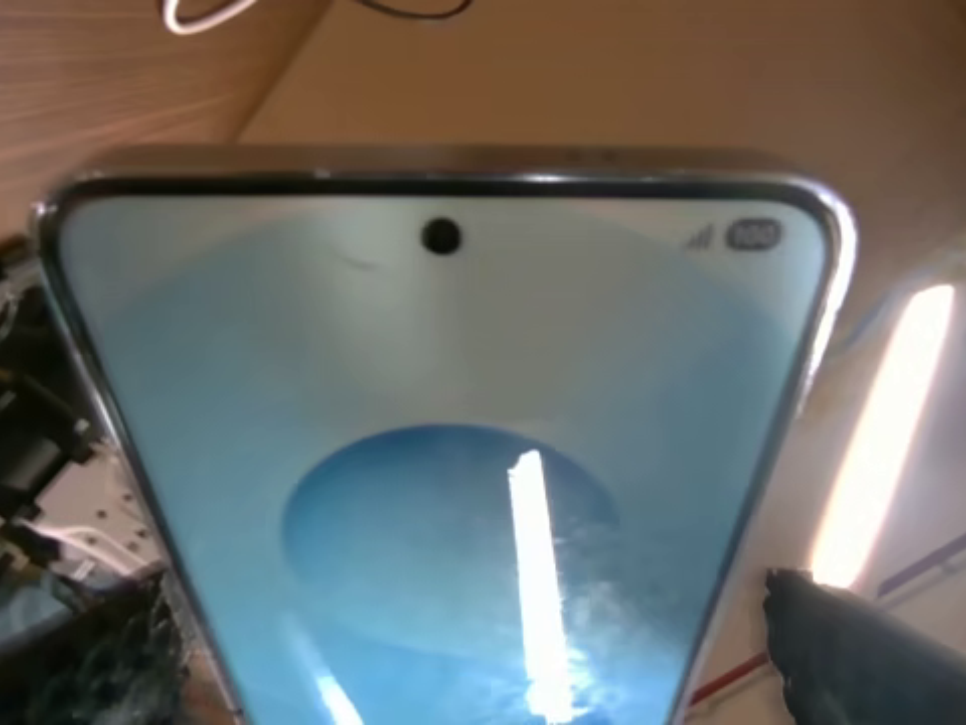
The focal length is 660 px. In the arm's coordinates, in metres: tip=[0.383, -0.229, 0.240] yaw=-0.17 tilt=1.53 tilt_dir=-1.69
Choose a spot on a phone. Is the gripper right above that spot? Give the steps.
Phone: at (447, 355)
Going straight down, the gripper lands at: (486, 595)
Gap right in the image ≈ 0.028 m (measured in the arm's xy plane; from this camera angle, the point appears left of the landing spot)
Gap up in the image ≈ 0.008 m
Image right, in the arm's axes = (cos(yaw), sin(yaw)) = (cos(-0.17), sin(-0.17)) = (0.986, -0.169)
Image up, in the arm's axes = (-sin(yaw), cos(yaw)) = (0.169, 0.986)
Move = gap right * image right + gap up * image up = 0.028 * (0.986, -0.169) + 0.008 * (0.169, 0.986) = (0.029, 0.003) m
New position = tip + move = (0.383, -0.229) + (0.029, 0.003) = (0.412, -0.226) m
Distance to move = sqrt(0.029^2 + 0.003^2) = 0.029 m
Lined up (within 0.02 m)? 0.029 >= 0.02, so no
